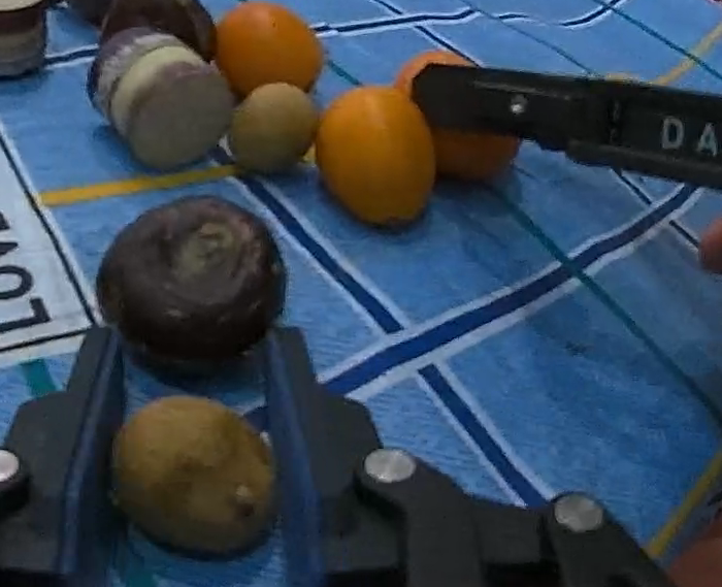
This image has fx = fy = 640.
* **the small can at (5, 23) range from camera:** 16.5 centimeters
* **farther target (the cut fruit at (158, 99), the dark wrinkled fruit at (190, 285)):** the cut fruit
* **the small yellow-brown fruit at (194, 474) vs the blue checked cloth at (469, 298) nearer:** the small yellow-brown fruit
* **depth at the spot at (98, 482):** 8.7 centimeters
